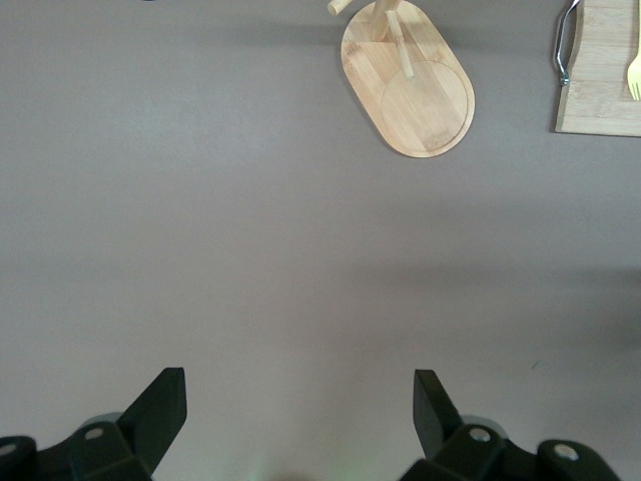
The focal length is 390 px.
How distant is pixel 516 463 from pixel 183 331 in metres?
0.59

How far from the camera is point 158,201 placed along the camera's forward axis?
1.881 ft

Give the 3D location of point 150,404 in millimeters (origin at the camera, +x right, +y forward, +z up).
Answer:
(-55, 122, -50)

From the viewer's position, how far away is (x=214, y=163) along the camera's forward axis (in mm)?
561

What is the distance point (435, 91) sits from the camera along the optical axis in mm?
528

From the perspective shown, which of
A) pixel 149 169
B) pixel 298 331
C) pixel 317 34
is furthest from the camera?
pixel 298 331

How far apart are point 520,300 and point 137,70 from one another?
2.151 feet

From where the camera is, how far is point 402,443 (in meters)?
0.66

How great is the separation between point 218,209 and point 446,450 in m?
0.52

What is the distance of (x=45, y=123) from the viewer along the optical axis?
0.55 meters

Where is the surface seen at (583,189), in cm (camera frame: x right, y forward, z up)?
(38.0, 56.3, 8.0)

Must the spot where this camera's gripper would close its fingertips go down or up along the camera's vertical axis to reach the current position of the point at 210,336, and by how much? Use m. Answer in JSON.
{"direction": "down", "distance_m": 0.083}

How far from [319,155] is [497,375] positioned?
1.476 feet

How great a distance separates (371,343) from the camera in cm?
61.7

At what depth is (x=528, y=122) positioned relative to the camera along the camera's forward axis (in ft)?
1.79

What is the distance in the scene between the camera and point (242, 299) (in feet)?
1.98

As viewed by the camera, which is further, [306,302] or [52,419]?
[52,419]

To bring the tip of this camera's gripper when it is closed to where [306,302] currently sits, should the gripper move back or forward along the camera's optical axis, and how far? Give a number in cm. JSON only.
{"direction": "forward", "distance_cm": 43.9}

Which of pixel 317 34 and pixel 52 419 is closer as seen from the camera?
pixel 317 34

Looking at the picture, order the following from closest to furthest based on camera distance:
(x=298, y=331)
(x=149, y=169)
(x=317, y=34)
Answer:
(x=317, y=34) < (x=149, y=169) < (x=298, y=331)

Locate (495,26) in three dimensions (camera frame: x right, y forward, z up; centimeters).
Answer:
(23.1, 51.9, 29.4)

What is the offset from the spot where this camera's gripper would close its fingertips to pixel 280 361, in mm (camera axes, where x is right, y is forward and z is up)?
(-59, 461, -125)

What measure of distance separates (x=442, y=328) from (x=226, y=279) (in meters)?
0.34

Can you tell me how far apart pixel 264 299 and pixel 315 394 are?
0.18 metres

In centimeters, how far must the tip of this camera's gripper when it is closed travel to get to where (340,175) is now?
43.1

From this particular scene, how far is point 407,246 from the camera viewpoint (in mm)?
583
